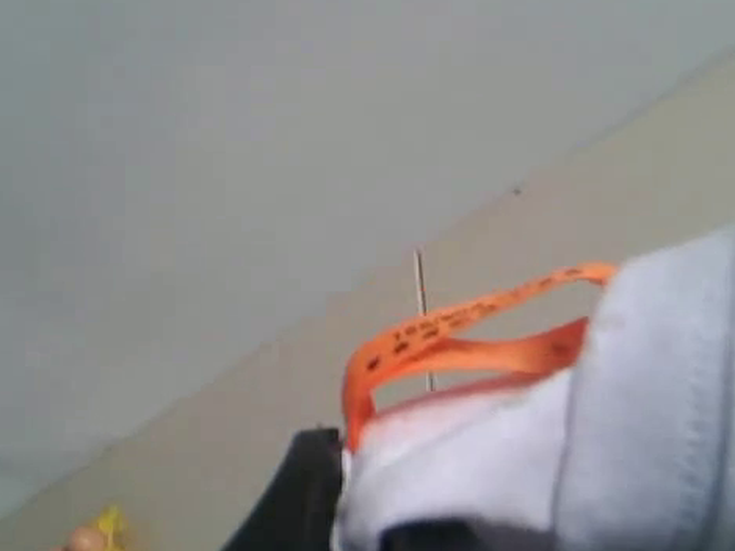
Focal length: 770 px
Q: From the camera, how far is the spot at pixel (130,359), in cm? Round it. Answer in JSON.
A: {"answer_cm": 85}
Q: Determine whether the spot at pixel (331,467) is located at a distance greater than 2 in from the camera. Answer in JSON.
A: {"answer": true}
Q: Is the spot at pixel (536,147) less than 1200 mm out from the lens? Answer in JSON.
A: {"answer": true}
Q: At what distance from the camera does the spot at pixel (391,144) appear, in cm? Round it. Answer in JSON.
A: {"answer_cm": 67}
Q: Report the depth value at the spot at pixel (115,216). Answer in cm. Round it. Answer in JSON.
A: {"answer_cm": 69}
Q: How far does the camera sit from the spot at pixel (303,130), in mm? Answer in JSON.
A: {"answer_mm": 642}
